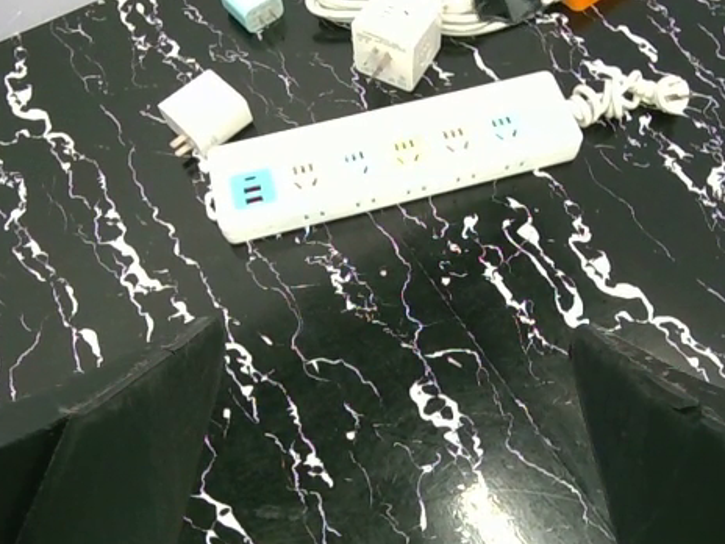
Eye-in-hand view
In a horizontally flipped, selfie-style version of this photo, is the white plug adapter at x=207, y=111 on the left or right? right
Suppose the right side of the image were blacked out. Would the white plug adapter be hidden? no
